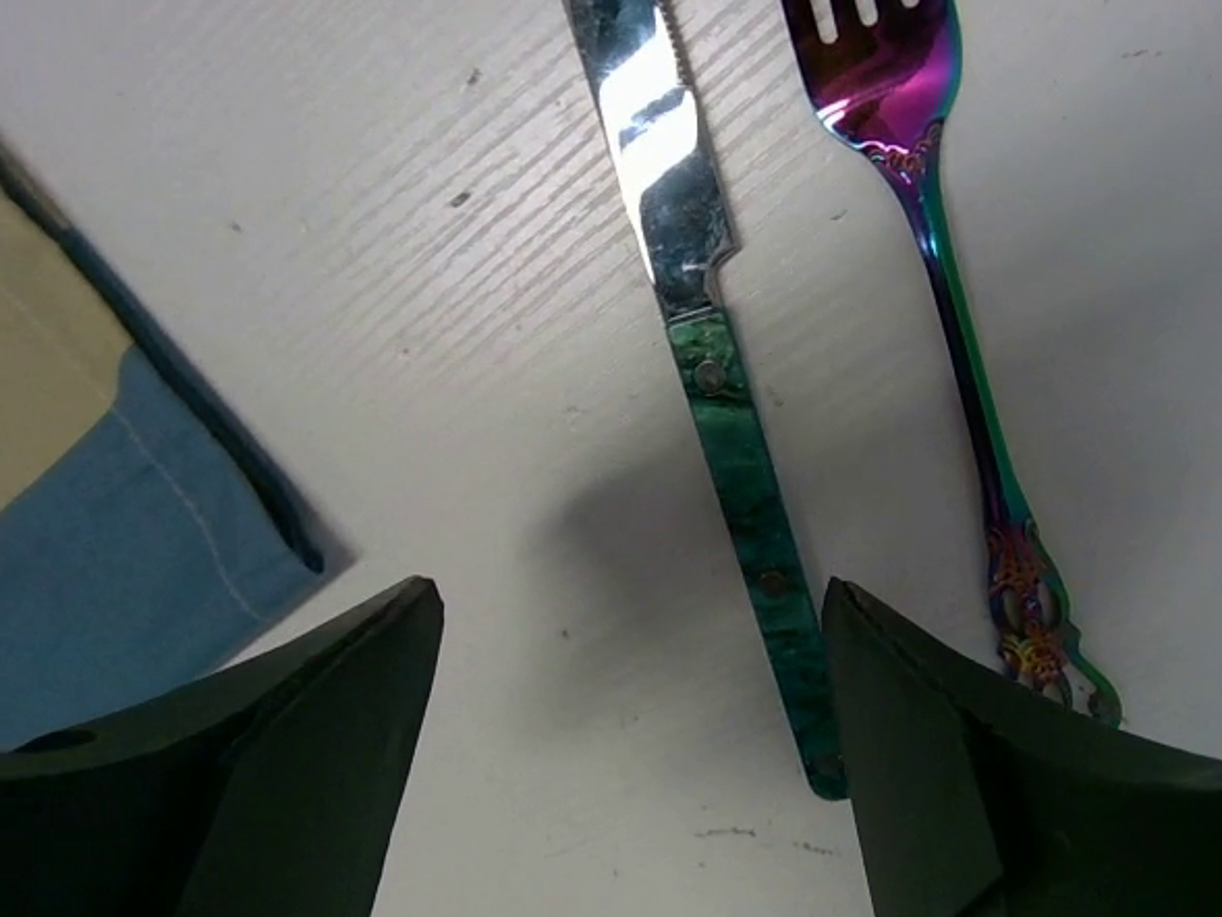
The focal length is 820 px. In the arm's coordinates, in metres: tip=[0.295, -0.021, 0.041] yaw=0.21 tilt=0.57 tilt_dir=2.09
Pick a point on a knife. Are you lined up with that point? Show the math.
Knife: at (644, 92)
Where the gripper would land: (663, 538)
Error right in the image ≈ -0.004 m
Error up in the image ≈ 0.088 m
Image right, in the arm's axes = (cos(yaw), sin(yaw)) = (cos(0.21), sin(0.21)) = (0.978, 0.208)
Image up, in the arm's axes = (-sin(yaw), cos(yaw)) = (-0.208, 0.978)
Move = error right * image right + error up * image up = -0.004 * (0.978, 0.208) + 0.088 * (-0.208, 0.978) = (-0.022, 0.085) m
New position = tip + move = (0.295, -0.021) + (-0.022, 0.085) = (0.273, 0.064) m
Length of the move = sqrt((-0.022)^2 + 0.085^2) = 0.088 m
Lined up (within 0.02 m)? 0.088 >= 0.02, so no
